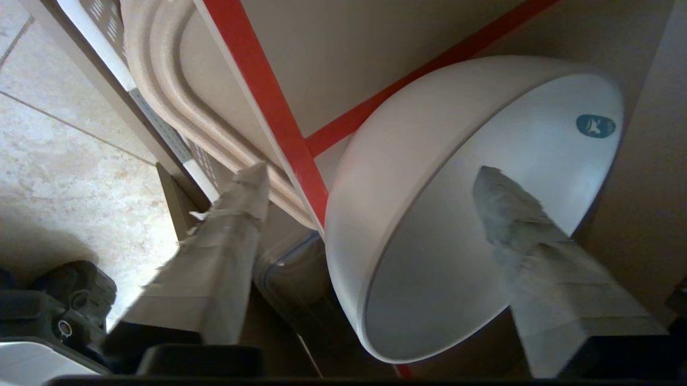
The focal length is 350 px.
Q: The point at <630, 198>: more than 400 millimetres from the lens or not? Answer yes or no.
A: no
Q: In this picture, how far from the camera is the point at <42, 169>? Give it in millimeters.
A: 520
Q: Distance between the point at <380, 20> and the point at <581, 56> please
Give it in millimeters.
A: 144
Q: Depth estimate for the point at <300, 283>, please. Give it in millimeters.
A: 503
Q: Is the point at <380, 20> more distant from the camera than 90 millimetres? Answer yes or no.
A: yes
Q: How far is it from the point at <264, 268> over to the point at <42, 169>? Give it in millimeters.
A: 379
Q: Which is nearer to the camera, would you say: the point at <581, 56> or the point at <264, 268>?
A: point at <581, 56>
